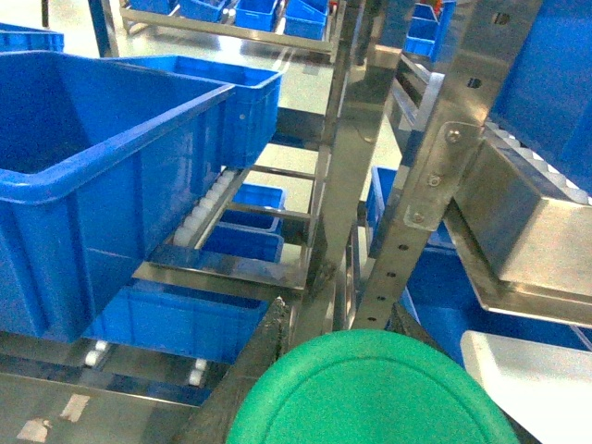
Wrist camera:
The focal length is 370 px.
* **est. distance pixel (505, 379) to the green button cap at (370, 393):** 34.9 centimetres.
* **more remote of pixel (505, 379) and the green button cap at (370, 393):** Pixel (505, 379).
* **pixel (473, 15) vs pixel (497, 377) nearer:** Pixel (473, 15).
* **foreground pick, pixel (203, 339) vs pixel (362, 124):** Pixel (362, 124).
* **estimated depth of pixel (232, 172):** 76.8 centimetres.
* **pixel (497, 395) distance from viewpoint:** 33.2 centimetres.
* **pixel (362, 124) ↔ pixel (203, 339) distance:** 61.8 centimetres.
